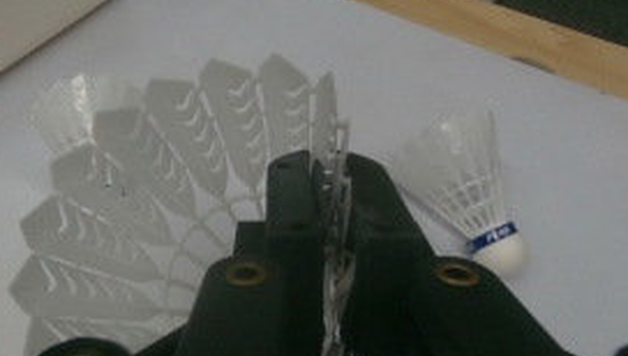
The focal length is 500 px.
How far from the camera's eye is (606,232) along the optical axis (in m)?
0.297

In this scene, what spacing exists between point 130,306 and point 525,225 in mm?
228

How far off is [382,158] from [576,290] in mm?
125

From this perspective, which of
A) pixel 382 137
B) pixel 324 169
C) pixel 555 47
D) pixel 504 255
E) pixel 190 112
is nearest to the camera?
pixel 324 169

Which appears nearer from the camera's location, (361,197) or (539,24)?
(361,197)

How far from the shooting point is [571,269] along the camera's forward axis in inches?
11.03

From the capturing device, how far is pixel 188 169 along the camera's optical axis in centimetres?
17.1

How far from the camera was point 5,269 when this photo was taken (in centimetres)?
24.8

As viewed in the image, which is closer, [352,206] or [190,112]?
[352,206]

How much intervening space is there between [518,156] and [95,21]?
0.318m

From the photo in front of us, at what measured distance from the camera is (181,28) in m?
0.375

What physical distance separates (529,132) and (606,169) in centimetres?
4.9

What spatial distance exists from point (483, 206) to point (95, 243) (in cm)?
18.6

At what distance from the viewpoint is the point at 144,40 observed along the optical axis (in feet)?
1.196

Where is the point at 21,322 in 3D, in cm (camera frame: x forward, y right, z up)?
(23.3, -14.3, -7.1)

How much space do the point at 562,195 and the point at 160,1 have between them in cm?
32.3

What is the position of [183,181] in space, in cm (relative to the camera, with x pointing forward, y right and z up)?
(16.8, -4.5, -0.1)

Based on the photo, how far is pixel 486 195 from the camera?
25.9cm

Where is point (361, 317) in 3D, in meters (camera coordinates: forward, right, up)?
(0.082, 0.007, -0.022)

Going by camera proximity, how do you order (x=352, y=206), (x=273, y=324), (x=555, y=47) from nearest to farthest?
(x=273, y=324) < (x=352, y=206) < (x=555, y=47)

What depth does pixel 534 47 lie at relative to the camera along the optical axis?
0.430 meters

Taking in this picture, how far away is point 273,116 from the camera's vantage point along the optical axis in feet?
0.558
